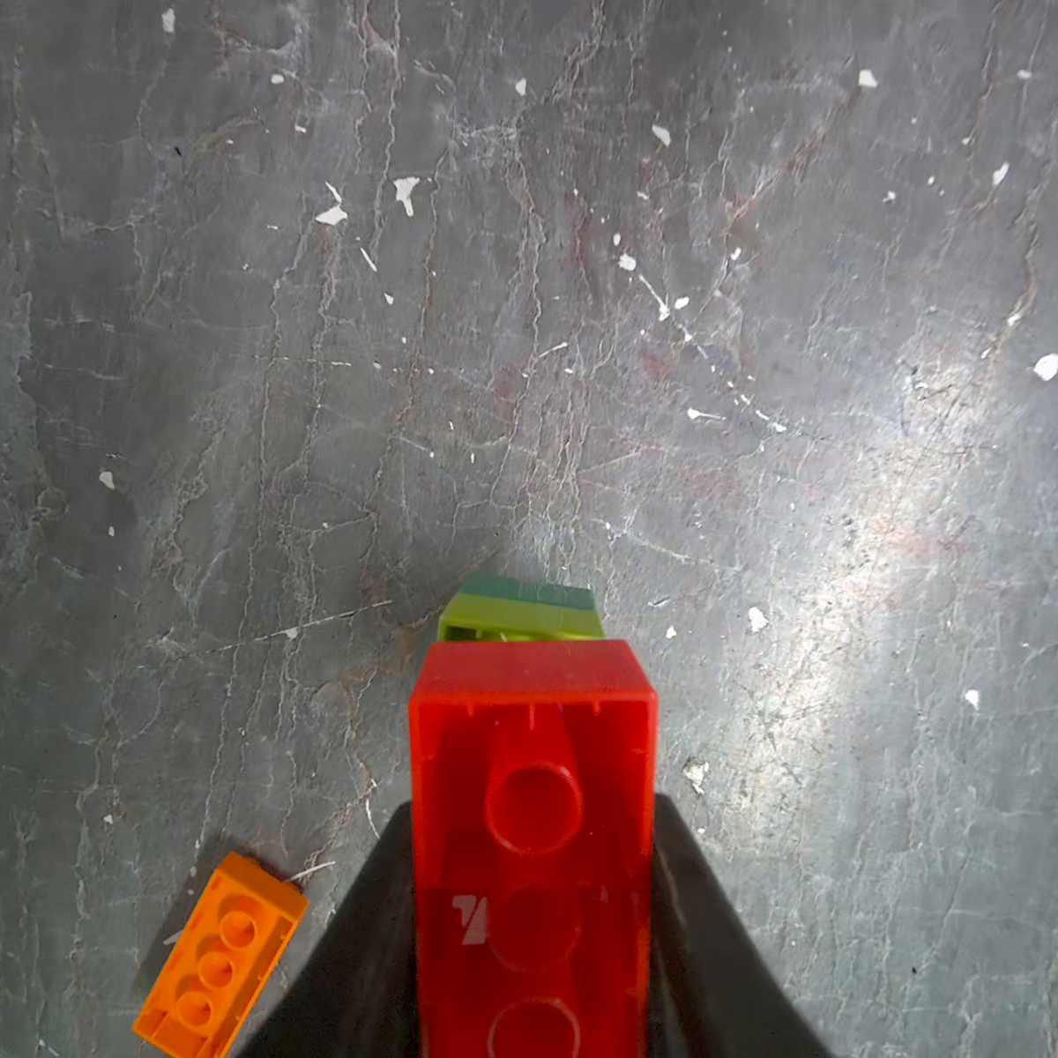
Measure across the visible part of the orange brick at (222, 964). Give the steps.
Actual size ≈ 3.2 cm
Opposite edges: (177, 940), (263, 987)
Size in pixels = √((263 − 177)² + (987 − 940)²) = 98 px
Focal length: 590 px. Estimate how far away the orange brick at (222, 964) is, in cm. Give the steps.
Depth = focal length × actual size / size in pixels = 590 × 3.2 / 98 = 19.3 cm
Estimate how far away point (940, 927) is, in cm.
19.3
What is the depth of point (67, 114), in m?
0.188
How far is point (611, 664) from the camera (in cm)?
8.3
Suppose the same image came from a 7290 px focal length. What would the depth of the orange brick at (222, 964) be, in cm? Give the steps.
Depth = focal length × actual size / size in pixels = 7290 × 3.2 / 98 = 238.0 cm
